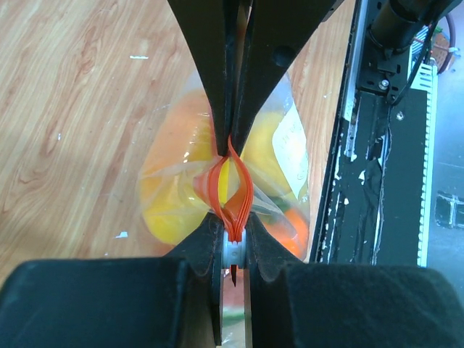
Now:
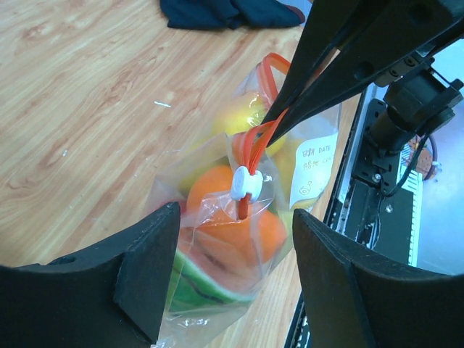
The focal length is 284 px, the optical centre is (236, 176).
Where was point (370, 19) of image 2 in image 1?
moved
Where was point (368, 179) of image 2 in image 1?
[375, 88]
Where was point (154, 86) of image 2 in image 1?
[125, 38]
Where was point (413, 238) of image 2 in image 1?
[428, 141]
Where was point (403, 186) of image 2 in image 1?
[414, 85]
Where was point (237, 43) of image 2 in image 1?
out of view
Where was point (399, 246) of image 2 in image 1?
[412, 153]
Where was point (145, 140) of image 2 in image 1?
[132, 102]
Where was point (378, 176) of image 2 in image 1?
[385, 82]
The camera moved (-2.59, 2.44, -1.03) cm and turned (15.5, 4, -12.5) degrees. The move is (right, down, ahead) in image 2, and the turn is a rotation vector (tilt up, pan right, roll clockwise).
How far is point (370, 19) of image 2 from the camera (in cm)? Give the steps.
Match in image 1: it moved, so can't triangulate
Estimated depth ≈ 11.8 cm
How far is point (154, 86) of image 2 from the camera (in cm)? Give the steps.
Match in image 1: (125, 38)
Lens distortion: small
Without the rotation = (125, 38) rotated by (-15.5, -4, 12.5) degrees = (136, 101)
Shift in x = 136 − 154 = -18 px
Pixels from centre = 136 − 236 = -100 px
Depth = (focal length × move right − pixels from centre × move ahead) / shift = (284 × (-2.59) − (-100) × (-1.03)) / (-18) = (-735.56 − 103) / (-18) = -838.56 / (-18) = 46.6 cm
